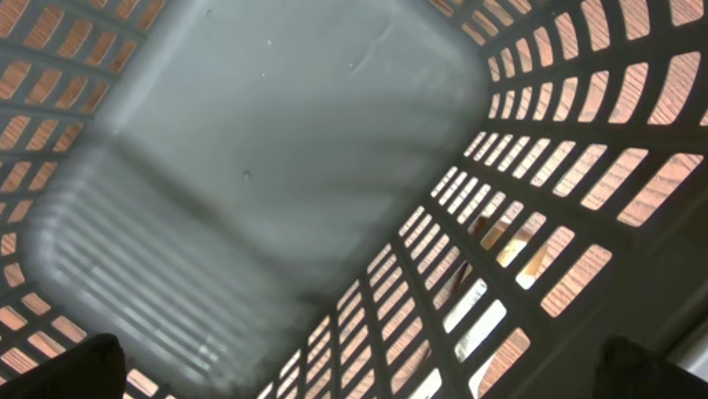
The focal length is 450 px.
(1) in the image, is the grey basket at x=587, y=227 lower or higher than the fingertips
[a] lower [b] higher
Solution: [b] higher
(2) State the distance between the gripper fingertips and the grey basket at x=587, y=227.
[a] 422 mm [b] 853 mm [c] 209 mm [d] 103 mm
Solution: [d] 103 mm
